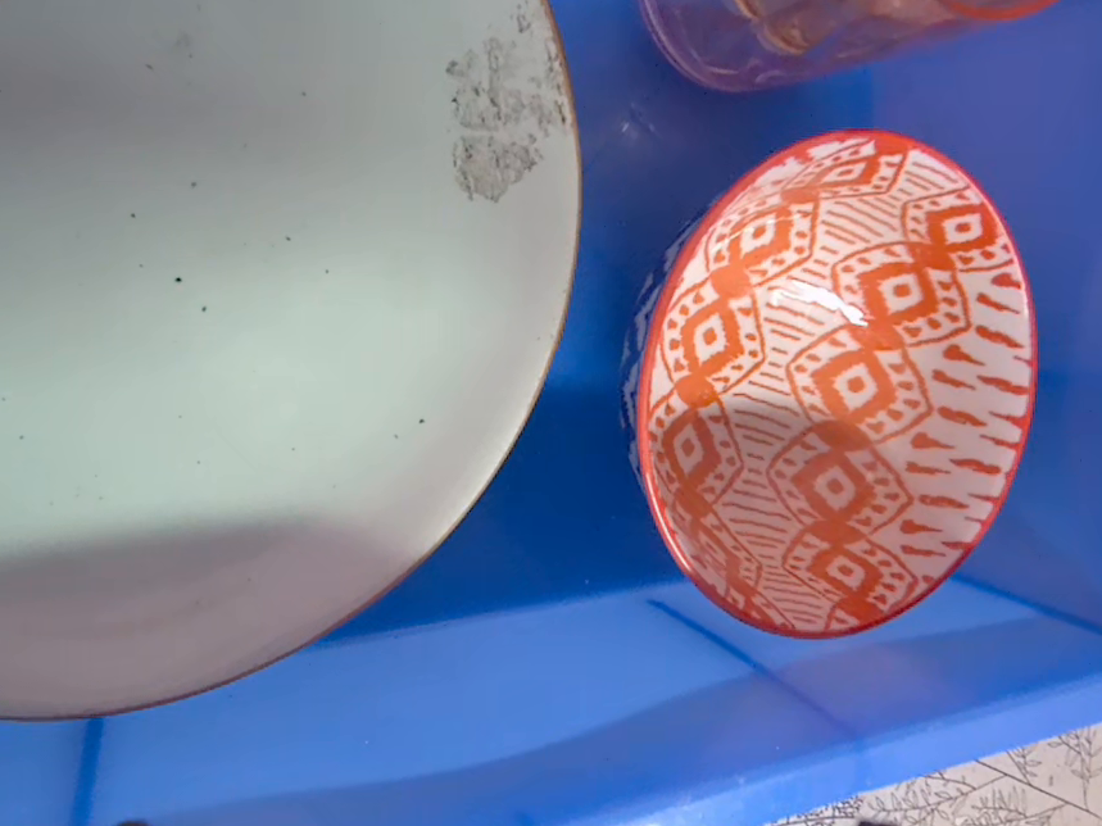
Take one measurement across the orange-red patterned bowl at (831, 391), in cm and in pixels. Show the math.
Real size ≈ 10.9 cm
Opposite edges: (689, 237), (985, 532)
Size in pixels = √((985 − 689)² + (532 − 237)²) = 418 px
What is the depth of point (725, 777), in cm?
16.7
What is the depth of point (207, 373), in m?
0.187
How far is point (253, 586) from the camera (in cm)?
18.6
